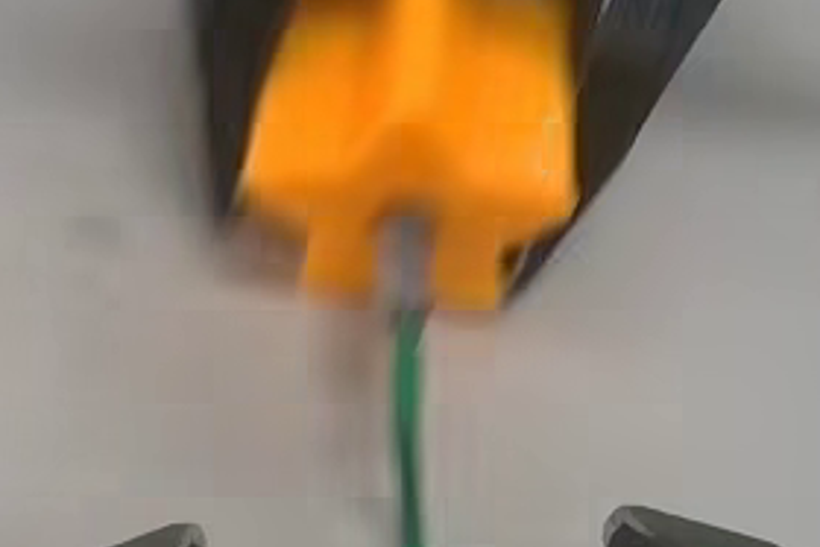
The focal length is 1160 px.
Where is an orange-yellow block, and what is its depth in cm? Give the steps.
Location: (420, 86)
Endpoints: (261, 93), (573, 125)
Size in the image = sqrt((573 - 261)^2 + (125 - 93)^2) = 314 px
Actual size: about 3.3 cm
Depth = focal length * actual size / size in the image = 1160 * 3.3 / 314 = 12.2 cm
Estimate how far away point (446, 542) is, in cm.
12.0
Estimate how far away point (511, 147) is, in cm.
11.4
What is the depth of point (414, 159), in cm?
11.3
